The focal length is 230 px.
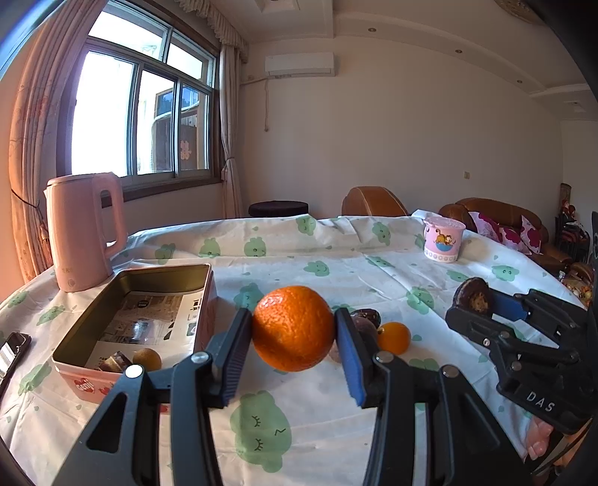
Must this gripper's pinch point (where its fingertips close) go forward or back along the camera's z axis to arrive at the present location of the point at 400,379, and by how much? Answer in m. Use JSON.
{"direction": "back", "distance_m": 0.068}

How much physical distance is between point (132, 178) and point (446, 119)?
10.521 ft

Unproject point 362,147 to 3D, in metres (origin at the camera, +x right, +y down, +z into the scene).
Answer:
(0.778, -1.203, 2.262)

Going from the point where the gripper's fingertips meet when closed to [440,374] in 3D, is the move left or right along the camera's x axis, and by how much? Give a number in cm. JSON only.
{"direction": "right", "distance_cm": 5.4}

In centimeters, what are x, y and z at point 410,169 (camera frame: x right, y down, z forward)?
(135.1, -99.5, 224.1)

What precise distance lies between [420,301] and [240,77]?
9.722 ft

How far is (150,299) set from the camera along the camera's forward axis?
0.922 ft

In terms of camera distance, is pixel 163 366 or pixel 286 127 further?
pixel 286 127

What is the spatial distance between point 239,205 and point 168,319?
2292 mm

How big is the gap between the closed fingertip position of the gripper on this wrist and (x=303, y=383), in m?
0.085

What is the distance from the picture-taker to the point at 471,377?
145 mm

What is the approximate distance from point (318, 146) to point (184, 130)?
1441mm

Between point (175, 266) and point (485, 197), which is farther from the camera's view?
point (485, 197)

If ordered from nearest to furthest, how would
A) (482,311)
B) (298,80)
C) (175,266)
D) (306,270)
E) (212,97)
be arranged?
(482,311) < (175,266) < (306,270) < (212,97) < (298,80)

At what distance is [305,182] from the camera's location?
98.30 inches

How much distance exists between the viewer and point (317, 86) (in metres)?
2.072

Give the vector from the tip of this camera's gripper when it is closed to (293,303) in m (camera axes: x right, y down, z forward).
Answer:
(0.001, -0.012, -0.022)

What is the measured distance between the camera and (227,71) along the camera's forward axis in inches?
68.76

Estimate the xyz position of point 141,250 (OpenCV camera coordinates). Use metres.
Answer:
(-0.319, -0.012, 0.407)

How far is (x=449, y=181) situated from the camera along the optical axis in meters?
2.186

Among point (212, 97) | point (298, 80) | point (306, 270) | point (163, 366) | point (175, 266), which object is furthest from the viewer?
point (298, 80)

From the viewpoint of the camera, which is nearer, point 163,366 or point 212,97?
point 163,366

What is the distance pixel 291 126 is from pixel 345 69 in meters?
0.994

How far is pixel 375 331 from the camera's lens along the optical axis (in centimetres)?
18.5

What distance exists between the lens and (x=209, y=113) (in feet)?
6.309

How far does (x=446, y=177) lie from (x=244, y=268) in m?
2.800

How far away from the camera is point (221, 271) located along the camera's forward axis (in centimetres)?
38.0
